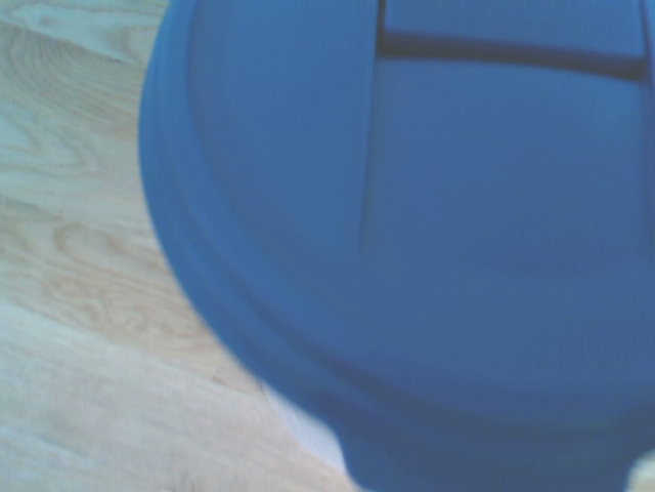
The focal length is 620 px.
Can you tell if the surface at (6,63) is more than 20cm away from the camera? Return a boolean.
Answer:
true
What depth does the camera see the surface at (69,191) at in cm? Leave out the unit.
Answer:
33.6
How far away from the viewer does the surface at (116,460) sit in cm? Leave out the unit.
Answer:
28.0
